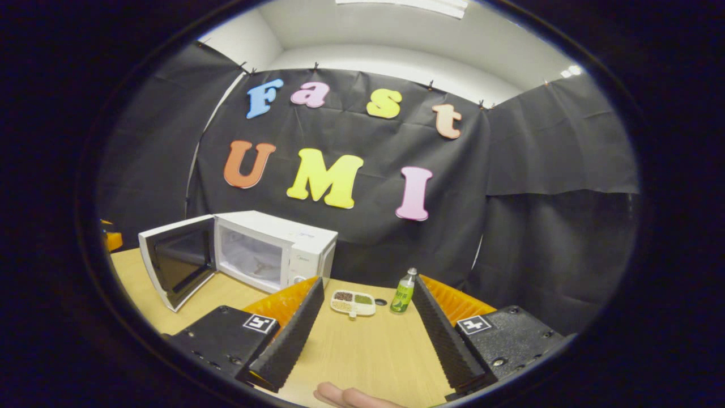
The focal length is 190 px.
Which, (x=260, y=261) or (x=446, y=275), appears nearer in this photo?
(x=260, y=261)

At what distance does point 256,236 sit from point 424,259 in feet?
2.554

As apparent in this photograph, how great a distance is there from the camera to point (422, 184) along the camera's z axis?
86.5 centimetres

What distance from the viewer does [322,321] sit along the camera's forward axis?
0.436 m

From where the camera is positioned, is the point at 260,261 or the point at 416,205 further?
the point at 416,205

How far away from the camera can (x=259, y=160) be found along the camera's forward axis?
2.689 ft

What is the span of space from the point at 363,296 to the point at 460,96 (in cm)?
145.5

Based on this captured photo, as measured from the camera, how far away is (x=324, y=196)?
86.9 centimetres

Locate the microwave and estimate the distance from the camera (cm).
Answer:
(272,249), 53.2 cm

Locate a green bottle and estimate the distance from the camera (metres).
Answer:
(403, 292), 0.569 metres

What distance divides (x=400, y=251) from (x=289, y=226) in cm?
54.3

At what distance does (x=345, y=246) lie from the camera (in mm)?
863

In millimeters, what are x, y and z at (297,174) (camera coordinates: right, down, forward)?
(-338, -190, 850)

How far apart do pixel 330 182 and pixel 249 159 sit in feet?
1.611

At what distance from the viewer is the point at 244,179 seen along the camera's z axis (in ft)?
2.683

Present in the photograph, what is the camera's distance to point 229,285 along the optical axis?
458 millimetres

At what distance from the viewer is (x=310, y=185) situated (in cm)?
86.0

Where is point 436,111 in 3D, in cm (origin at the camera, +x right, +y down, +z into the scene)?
(42.5, -64.0, 86.6)

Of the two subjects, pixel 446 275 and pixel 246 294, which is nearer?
pixel 246 294
